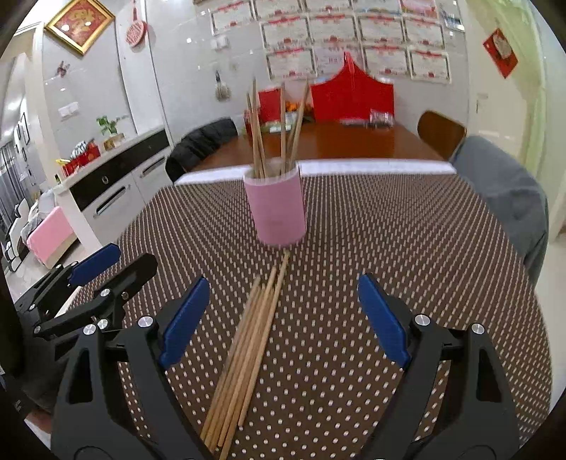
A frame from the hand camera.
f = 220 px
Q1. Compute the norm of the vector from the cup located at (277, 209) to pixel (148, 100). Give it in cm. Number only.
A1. 163.2

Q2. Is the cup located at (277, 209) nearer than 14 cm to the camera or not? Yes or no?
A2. No

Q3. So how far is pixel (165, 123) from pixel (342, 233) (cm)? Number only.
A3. 158.6

